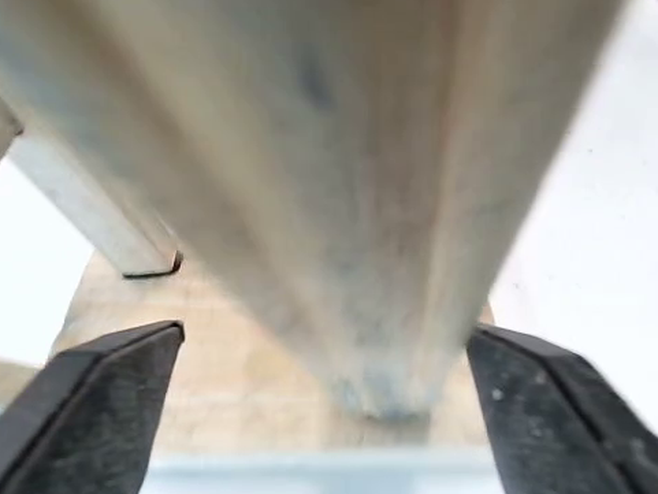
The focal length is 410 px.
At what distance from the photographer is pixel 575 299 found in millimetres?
209

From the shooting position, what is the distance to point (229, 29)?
50 millimetres

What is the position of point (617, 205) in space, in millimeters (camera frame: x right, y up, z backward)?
(158, 22, -241)

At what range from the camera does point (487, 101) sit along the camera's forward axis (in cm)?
4.9

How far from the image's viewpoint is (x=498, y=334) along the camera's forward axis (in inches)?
3.26

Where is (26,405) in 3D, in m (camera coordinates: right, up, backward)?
(-0.044, -0.023, -0.057)

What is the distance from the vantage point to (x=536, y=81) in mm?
49

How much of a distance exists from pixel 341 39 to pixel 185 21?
2.3 centimetres

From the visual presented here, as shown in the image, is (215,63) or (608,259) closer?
(215,63)

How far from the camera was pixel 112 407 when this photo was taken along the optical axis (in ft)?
0.216

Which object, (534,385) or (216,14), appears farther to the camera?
(534,385)

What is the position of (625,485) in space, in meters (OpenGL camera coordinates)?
(0.039, -0.031, -0.053)

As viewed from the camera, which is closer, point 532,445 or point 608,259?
point 532,445

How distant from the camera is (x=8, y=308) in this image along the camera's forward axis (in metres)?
0.260

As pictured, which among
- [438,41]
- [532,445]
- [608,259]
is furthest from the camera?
[608,259]

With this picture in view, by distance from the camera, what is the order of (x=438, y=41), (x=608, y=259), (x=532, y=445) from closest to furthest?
(x=438, y=41), (x=532, y=445), (x=608, y=259)

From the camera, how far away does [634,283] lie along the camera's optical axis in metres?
0.210

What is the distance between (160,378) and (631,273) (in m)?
0.227

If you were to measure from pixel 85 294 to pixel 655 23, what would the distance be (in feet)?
1.442

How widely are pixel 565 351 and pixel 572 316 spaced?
0.151m

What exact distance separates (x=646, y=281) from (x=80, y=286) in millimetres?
293

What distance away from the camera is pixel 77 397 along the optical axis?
58mm
